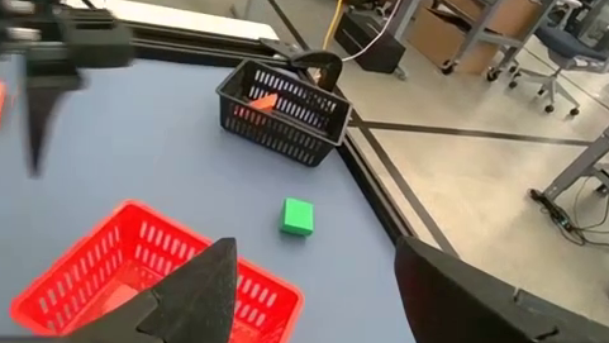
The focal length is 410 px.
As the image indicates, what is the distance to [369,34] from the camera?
9.781ft

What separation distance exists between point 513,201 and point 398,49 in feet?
4.253

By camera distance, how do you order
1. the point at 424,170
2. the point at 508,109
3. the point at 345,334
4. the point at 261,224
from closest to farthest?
the point at 345,334, the point at 261,224, the point at 424,170, the point at 508,109

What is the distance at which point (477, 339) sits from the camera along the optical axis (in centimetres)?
7.1

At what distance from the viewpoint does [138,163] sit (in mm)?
403

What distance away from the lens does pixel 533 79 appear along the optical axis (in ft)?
12.345

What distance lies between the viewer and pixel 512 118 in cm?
320.3

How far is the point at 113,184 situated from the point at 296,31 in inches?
109.89

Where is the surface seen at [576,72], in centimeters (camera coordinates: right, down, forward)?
(272.5, -98.9, 431.7)

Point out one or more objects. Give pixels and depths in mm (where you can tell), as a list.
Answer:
- green block (298,217): 398 mm
- red tray (143,284)

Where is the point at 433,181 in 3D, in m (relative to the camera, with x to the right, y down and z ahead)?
(0.659, 0.054, 2.157)

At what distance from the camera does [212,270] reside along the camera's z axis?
8.1cm

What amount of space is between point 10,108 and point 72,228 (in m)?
0.171

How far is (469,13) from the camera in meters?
3.314

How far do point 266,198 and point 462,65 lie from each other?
3.463m

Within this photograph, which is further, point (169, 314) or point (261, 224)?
point (261, 224)

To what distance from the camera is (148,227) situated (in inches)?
11.87

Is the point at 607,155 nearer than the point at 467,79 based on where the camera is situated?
Yes
